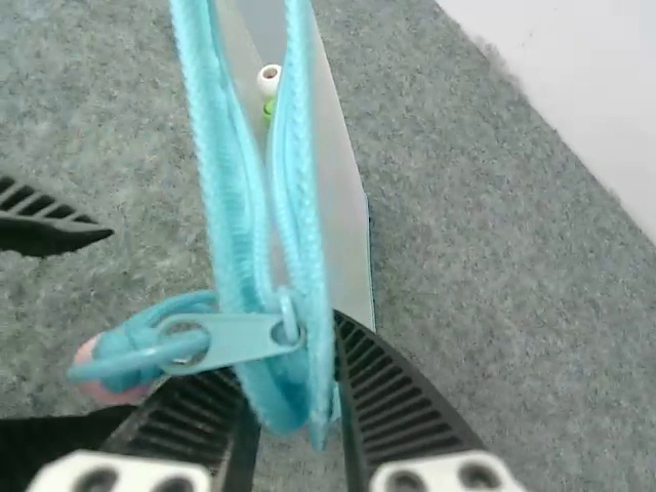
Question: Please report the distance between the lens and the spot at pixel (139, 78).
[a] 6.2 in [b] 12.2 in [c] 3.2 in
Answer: b

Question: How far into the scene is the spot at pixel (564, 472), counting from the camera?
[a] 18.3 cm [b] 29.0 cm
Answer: b

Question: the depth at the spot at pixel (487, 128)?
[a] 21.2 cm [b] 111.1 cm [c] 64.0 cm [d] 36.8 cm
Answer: d

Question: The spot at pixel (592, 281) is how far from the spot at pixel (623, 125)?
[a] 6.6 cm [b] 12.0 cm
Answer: b

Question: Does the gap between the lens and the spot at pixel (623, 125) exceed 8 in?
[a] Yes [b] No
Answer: a

